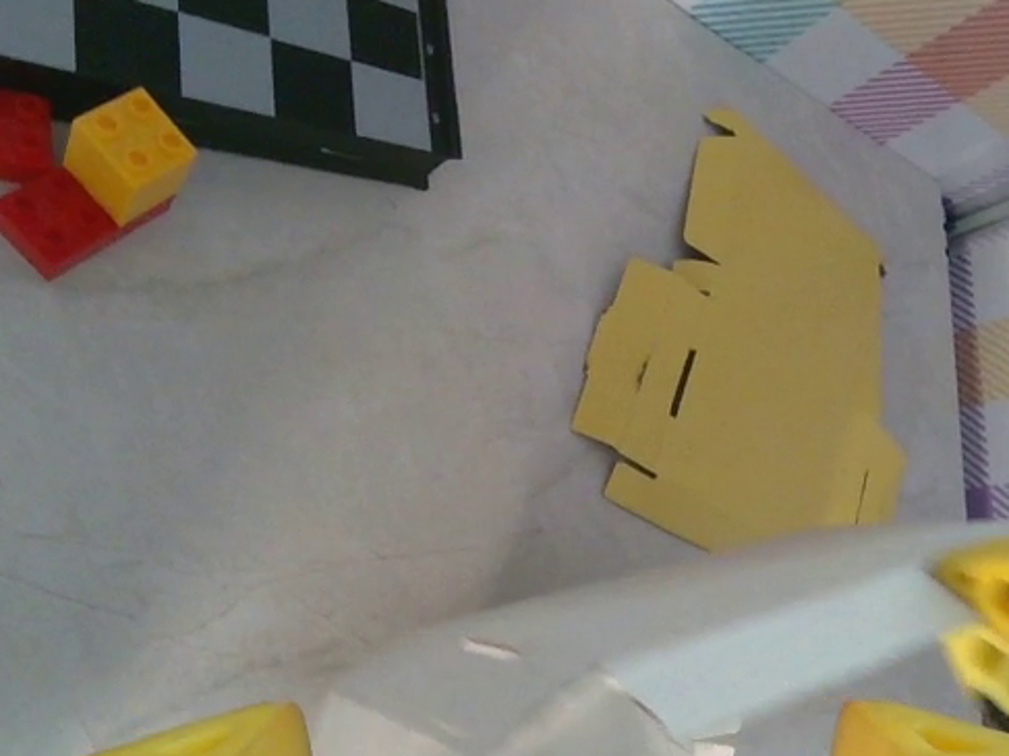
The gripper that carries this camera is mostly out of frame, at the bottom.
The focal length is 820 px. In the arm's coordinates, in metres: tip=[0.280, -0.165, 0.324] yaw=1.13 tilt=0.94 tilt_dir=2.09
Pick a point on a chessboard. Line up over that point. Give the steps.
Chessboard: pixel (293, 50)
Where the gripper would land: (98, 690)
Offset right in the image: about 0.036 m
Offset up in the image: about 0.289 m
Image right, in the arm's axes = (cos(yaw), sin(yaw)) = (cos(1.13), sin(1.13)) = (0.427, 0.904)
Image up, in the arm's axes = (-sin(yaw), cos(yaw)) = (-0.904, 0.427)
Move = offset right * image right + offset up * image up = 0.036 * (0.427, 0.904) + 0.289 * (-0.904, 0.427) = (-0.246, 0.156) m
New position = tip + move = (0.280, -0.165) + (-0.246, 0.156) = (0.034, -0.009) m
Distance to move = sqrt((-0.246)^2 + 0.156^2) = 0.291 m
Lined up before the move (within 0.02 m)? 0.291 >= 0.02, so no
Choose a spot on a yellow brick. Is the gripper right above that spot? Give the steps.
Yellow brick: pixel (127, 154)
Where the gripper would land: (98, 690)
Offset right in the image: about -0.027 m, ignoring height (the point only appears right of the landing spot because of the viewpoint)
Offset up in the image: about 0.200 m
Image right, in the arm's axes = (cos(yaw), sin(yaw)) = (cos(1.13), sin(1.13)) = (0.427, 0.904)
Image up, in the arm's axes = (-sin(yaw), cos(yaw)) = (-0.904, 0.427)
Move = offset right * image right + offset up * image up = -0.027 * (0.427, 0.904) + 0.200 * (-0.904, 0.427) = (-0.192, 0.061) m
New position = tip + move = (0.280, -0.165) + (-0.192, 0.061) = (0.088, -0.104) m
Distance to move = sqrt((-0.192)^2 + 0.061^2) = 0.201 m
Lined up (within 0.02 m)? 0.201 >= 0.02, so no
